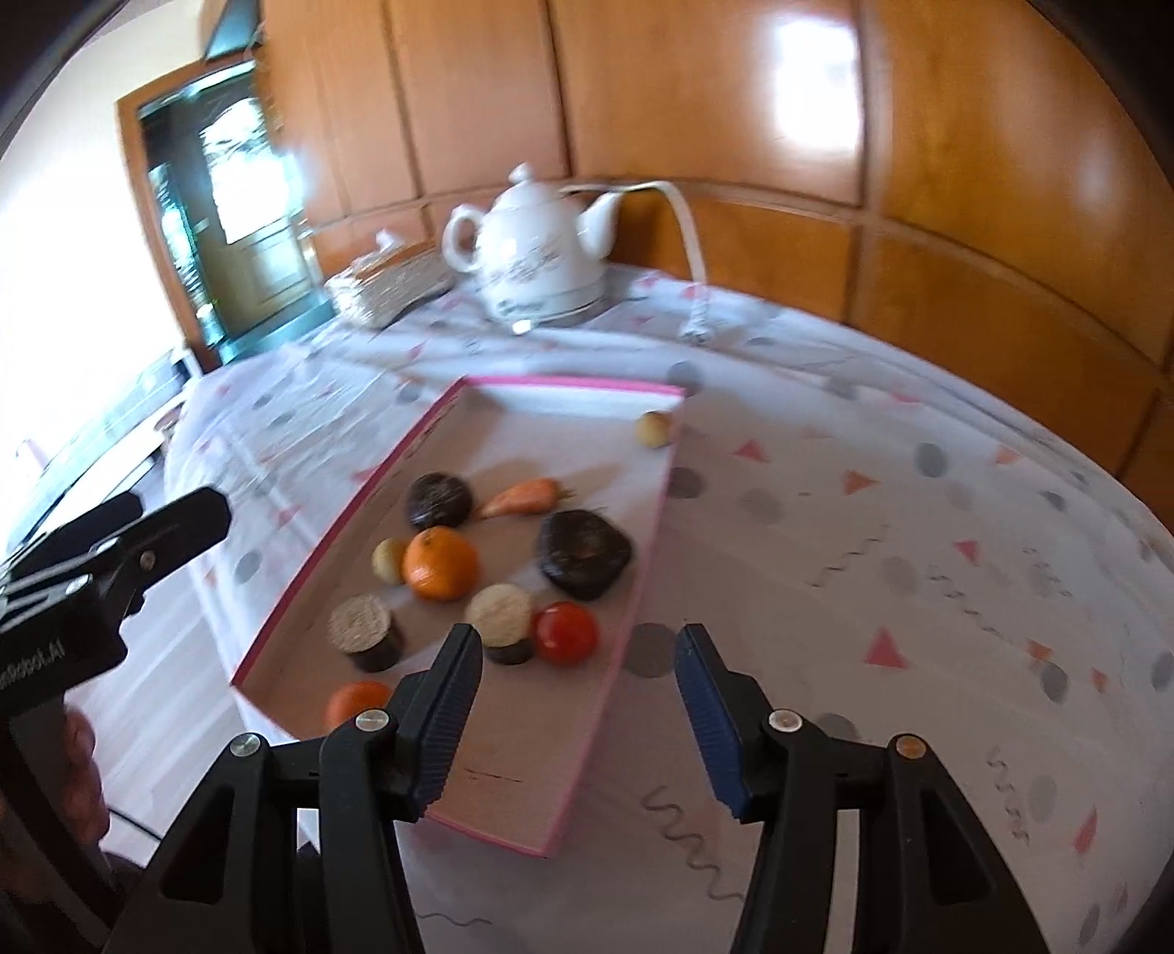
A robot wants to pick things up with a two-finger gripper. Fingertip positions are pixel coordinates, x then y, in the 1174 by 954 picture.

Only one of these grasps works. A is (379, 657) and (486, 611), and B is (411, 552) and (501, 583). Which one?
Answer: B

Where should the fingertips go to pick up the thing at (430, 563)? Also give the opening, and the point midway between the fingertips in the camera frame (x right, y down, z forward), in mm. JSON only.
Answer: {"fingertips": [[398, 602], [495, 553]], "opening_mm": 62, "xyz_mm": [-72, 36, 242]}

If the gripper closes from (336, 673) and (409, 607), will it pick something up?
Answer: Yes

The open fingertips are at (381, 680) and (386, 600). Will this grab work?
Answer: Yes

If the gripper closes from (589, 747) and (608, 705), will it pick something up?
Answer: No

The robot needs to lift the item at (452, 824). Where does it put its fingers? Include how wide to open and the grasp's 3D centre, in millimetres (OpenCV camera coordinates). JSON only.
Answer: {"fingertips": [[576, 699], [631, 733]], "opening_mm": 29, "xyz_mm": [11, 90, 185]}

